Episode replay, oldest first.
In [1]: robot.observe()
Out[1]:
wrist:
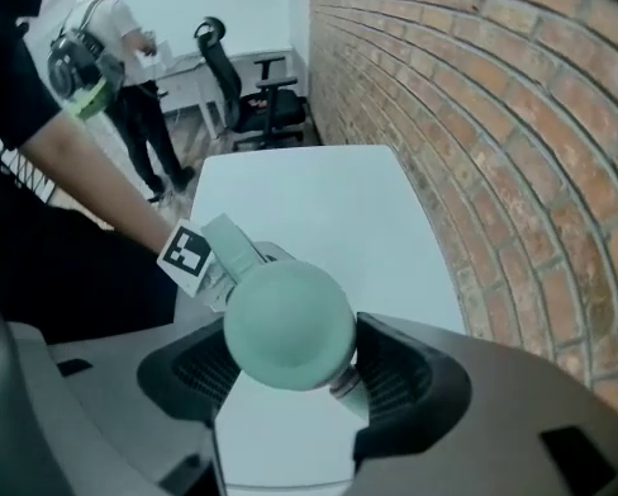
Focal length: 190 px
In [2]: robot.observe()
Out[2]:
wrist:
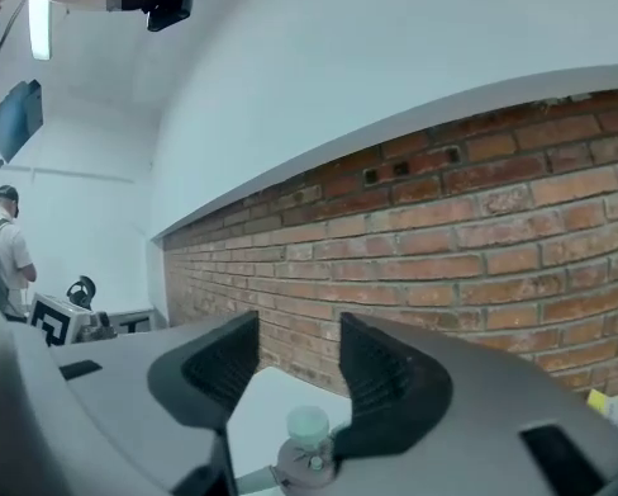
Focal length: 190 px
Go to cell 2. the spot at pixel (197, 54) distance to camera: 0.985 m
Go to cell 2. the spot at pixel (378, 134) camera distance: 0.329 m
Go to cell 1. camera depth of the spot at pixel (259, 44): 1.106 m
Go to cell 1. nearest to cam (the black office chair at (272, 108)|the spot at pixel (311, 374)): the spot at pixel (311, 374)
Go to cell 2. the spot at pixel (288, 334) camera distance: 0.641 m
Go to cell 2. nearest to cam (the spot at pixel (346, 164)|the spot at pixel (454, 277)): the spot at pixel (454, 277)
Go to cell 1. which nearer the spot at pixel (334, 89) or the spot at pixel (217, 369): the spot at pixel (217, 369)
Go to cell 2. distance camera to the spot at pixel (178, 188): 0.985 m
